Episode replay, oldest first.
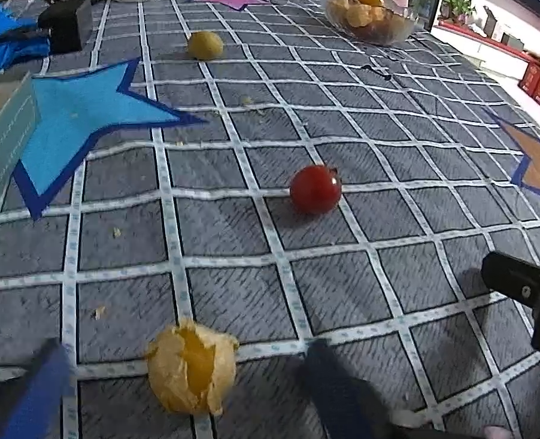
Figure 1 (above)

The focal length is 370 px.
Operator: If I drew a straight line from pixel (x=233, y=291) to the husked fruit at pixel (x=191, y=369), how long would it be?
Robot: About 4.8 centimeters.
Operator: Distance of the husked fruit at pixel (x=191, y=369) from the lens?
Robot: About 8.9 centimeters.
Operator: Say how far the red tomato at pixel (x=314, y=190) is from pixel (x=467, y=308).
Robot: About 9.1 centimeters.
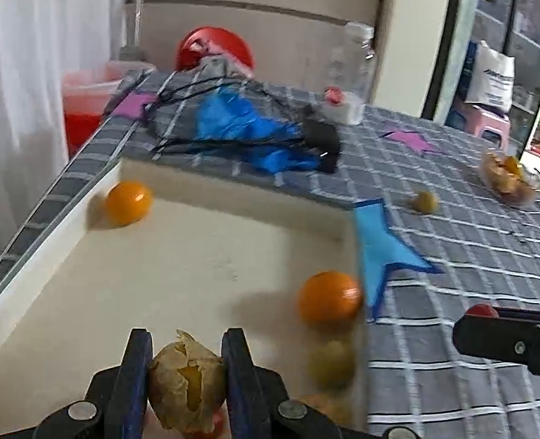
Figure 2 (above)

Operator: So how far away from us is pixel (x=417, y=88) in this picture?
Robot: About 154.1 centimeters.
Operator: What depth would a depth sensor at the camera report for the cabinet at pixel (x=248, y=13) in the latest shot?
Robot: About 142.5 centimeters.
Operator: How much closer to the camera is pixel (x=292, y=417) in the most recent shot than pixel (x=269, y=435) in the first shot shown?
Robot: 2.8 centimeters.
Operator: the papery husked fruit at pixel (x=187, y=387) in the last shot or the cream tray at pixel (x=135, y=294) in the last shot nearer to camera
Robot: The papery husked fruit.
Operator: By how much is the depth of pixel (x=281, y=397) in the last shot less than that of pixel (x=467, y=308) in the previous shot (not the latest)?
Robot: 7.0 centimeters.
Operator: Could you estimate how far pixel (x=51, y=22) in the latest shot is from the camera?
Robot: About 69.9 centimeters.
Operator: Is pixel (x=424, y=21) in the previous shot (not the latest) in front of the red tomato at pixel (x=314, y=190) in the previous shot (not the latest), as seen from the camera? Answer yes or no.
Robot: No.
